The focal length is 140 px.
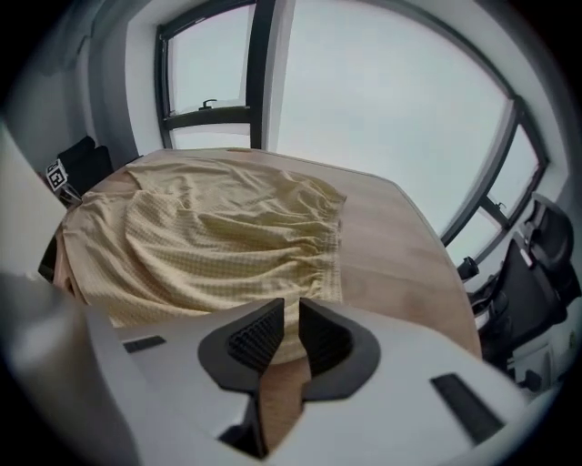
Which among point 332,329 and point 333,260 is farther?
point 333,260

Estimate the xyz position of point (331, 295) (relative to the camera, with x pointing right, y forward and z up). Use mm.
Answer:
(45, 138, -71)

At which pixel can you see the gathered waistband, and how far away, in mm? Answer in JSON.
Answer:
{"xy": [323, 247], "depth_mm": 185}

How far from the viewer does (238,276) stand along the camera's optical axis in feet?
0.459

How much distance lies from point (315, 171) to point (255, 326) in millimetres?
429

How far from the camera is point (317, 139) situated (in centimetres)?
73.2

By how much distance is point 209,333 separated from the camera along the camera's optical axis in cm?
5.3

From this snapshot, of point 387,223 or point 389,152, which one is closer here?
point 387,223

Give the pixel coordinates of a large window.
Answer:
[382,101]

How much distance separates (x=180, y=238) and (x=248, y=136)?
2.921 ft

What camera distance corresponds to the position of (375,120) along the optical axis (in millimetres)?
568

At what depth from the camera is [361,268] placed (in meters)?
0.171

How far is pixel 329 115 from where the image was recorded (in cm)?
62.1

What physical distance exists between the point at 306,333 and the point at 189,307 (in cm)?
12.8

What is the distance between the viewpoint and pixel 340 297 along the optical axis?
138 mm

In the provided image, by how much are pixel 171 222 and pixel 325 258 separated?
242 millimetres

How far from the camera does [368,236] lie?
0.220 meters

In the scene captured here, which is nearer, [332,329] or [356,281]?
[332,329]

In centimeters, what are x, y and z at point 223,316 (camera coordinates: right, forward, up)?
(-4.1, 7.1, -5.2)
